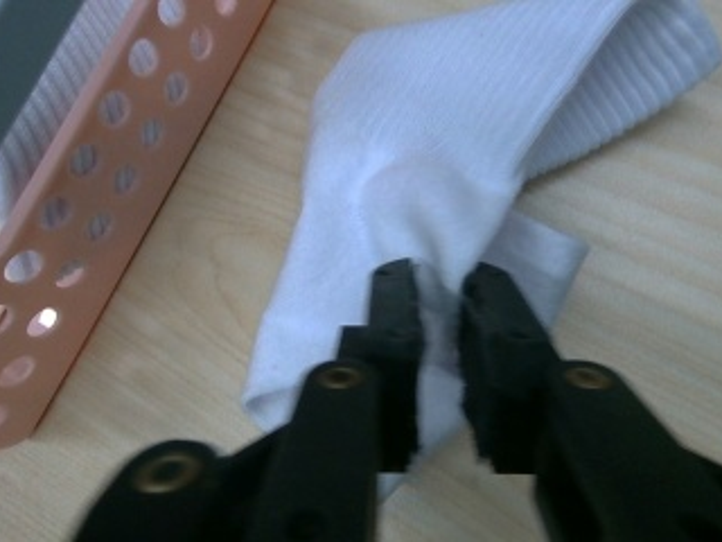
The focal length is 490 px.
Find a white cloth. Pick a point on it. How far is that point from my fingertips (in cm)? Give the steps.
Where the fingertips would meet: at (432, 299), depth ≈ 11.2 cm
White cloth: at (470, 98), depth ≈ 11.0 cm
Ahead = object depth - fingertip depth = 11.0 - 11.2 = -0.2 cm
Right of the fingertips ≈ 0.8 cm
Down from the fingertips ≈ -4.5 cm
Total distance = √(ahead² + right² + down²) = √((-0.2)² + 0.8² + (-4.5)²) = 4.6 cm
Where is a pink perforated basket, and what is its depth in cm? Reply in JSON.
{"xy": [1, 344], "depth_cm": 12.4}
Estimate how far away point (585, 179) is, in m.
0.14
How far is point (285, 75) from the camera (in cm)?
16.1
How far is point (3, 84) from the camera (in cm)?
8.2
